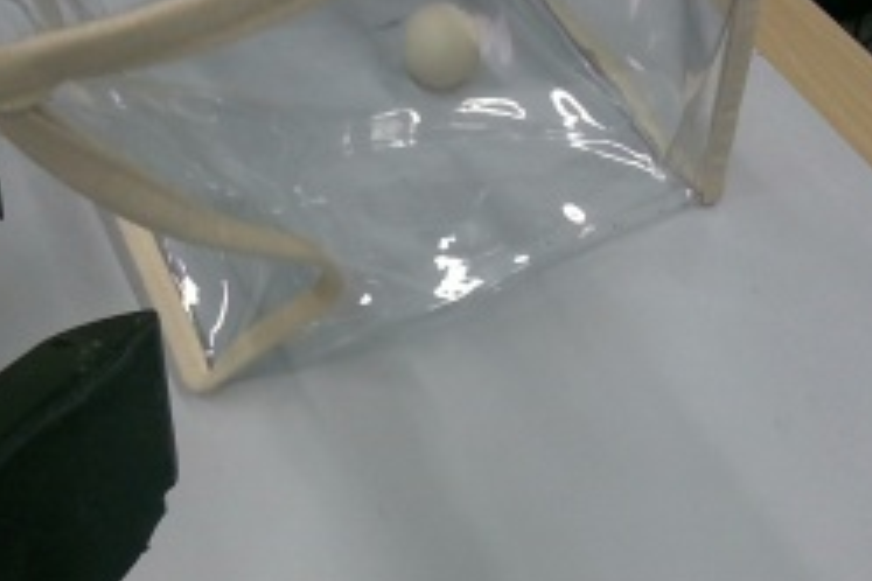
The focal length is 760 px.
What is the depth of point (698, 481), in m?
0.284
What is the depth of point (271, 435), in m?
0.272
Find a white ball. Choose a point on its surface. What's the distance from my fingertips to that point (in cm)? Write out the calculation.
Where the fingertips would meet: pixel (535, 337), depth: about 11.2 cm
White ball: pixel (443, 43), depth: about 39.3 cm
Forward = object depth - fingertip depth = 39.3 - 11.2 = 28.1 cm
Right of the fingertips: about -2.5 cm
Down from the fingertips: about -13.5 cm
Distance = sqrt(forward^2 + right^2 + down^2) = sqrt(28.1^2 + (-2.5)^2 + (-13.5)^2) = 31.3 cm
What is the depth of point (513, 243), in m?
0.331
